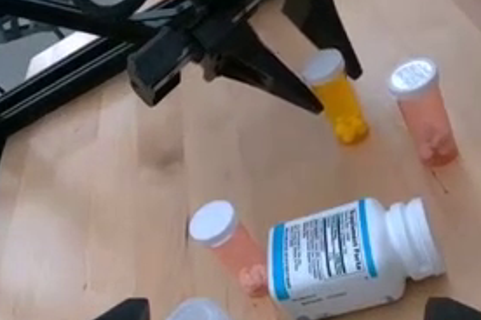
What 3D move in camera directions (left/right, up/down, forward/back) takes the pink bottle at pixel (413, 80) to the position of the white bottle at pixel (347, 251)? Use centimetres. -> left 3.8, then down 8.8, then back 2.1
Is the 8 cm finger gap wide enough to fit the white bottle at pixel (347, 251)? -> Yep.
